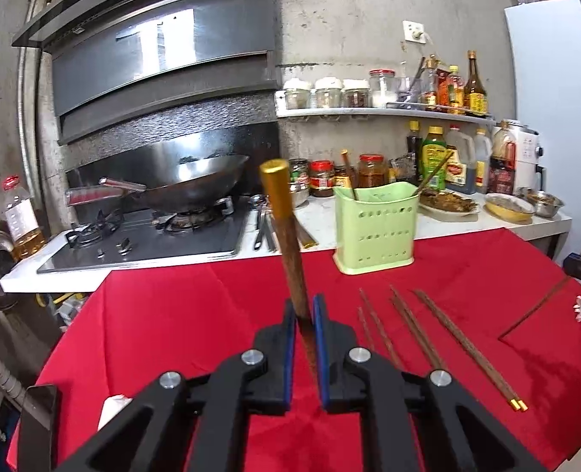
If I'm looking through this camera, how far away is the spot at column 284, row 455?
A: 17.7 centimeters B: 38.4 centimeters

A

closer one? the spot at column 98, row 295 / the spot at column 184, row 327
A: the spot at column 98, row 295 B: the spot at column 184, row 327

B

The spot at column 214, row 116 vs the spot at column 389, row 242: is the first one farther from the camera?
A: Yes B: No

A

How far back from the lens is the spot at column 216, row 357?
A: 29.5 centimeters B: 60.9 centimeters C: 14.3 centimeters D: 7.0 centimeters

A

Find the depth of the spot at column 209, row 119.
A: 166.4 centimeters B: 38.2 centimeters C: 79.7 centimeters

C

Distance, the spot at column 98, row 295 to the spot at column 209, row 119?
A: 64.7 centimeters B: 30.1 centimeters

A

